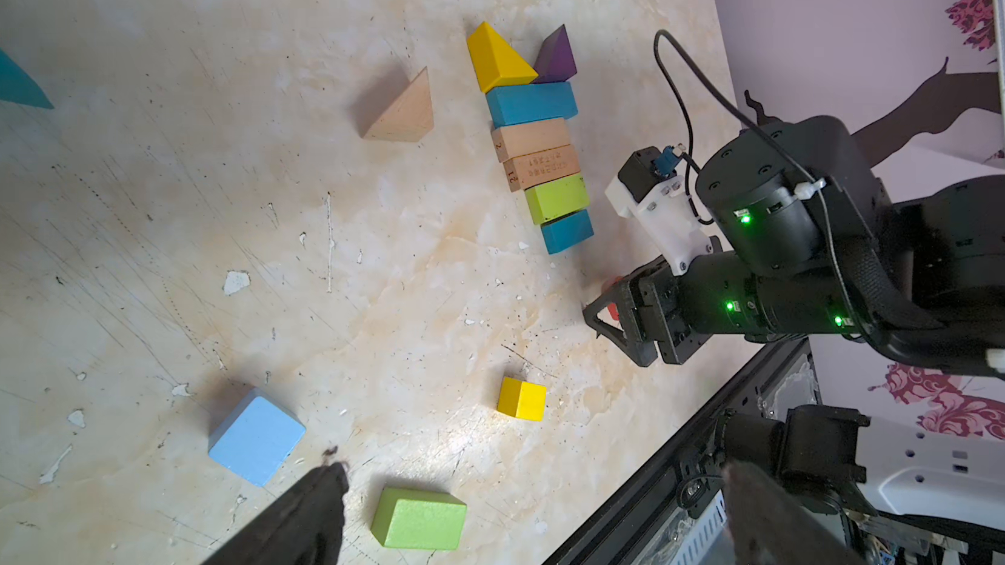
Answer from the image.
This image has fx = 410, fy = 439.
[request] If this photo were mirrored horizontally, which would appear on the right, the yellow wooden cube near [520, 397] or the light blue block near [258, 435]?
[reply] the light blue block
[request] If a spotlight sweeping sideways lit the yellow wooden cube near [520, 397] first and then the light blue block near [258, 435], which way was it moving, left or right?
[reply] left
